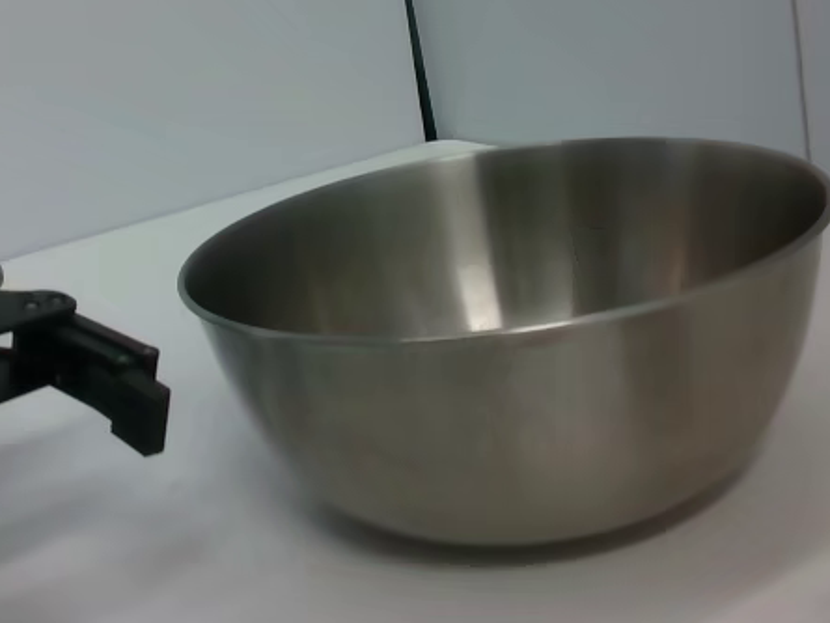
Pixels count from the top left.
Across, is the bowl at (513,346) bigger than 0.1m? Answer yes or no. yes
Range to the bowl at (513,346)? 30cm
